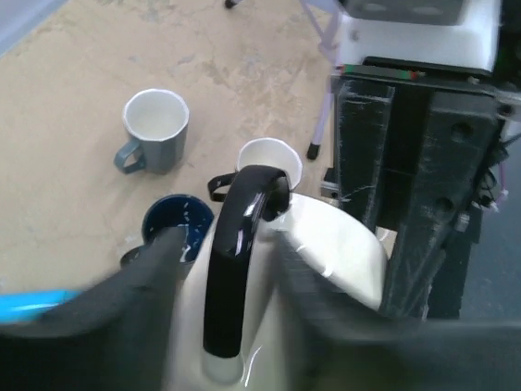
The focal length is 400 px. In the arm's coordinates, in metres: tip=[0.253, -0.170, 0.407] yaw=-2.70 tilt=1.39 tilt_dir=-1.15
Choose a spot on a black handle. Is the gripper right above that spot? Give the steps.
Black handle: pixel (257, 196)
Where the gripper would land: (227, 237)
Error right in the picture ≈ 0.008 m
Error up in the picture ≈ 0.005 m
Picture right, in the arm's axes = (cos(yaw), sin(yaw)) = (cos(-2.70), sin(-2.70)) = (-0.904, -0.427)
Picture up, in the arm's axes = (-sin(yaw), cos(yaw)) = (0.427, -0.904)
Move = error right × picture right + error up × picture up = 0.008 × (-0.904, -0.427) + 0.005 × (0.427, -0.904) = (-0.005, -0.008) m
New position = tip + move = (0.253, -0.170) + (-0.005, -0.008) = (0.248, -0.178) m
Length of the move = √((-0.005)² + (-0.008)²) = 0.009 m
Lined up (within 0.02 m)? 0.009 < 0.02, so yes
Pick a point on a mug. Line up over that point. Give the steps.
Mug: pixel (156, 107)
Where the gripper would land: (227, 237)
Error right in the picture ≈ -0.074 m
Error up in the picture ≈ 0.291 m
Picture right, in the arm's axes = (cos(yaw), sin(yaw)) = (cos(-2.70), sin(-2.70)) = (-0.904, -0.427)
Picture up, in the arm's axes = (-sin(yaw), cos(yaw)) = (0.427, -0.904)
Move = error right × picture right + error up × picture up = -0.074 × (-0.904, -0.427) + 0.291 × (0.427, -0.904) = (0.191, -0.231) m
New position = tip + move = (0.253, -0.170) + (0.191, -0.231) = (0.444, -0.401) m
Length of the move = √(0.191² + (-0.231)²) = 0.300 m
Lined up before moving (within 0.02 m)? 0.300 ≥ 0.02, so no
